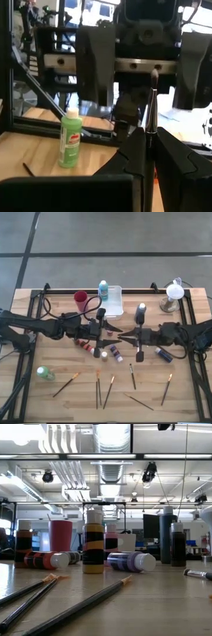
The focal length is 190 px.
Depth estimate for the silver ferrule at column 150, row 131, please.

~0.097 m.

Camera-to-point column 11, row 155 range?

~0.547 m.

How far is the thin paintbrush at column 151, row 103 from where the picture was taken?

~0.097 m.

How much farther into the scene does point column 57, row 106 lie than point column 166, row 199?

~0.534 m.

Depth estimate for point column 8, row 114, please.

~0.617 m.

i need the depth for point column 30, row 80

~0.581 m.

Distance of the silver ferrule at column 150, row 131 relative to the thin paintbrush at column 151, row 103?

~0.014 m.

Give me the range from the camera to point column 144, row 56.

~0.155 m.

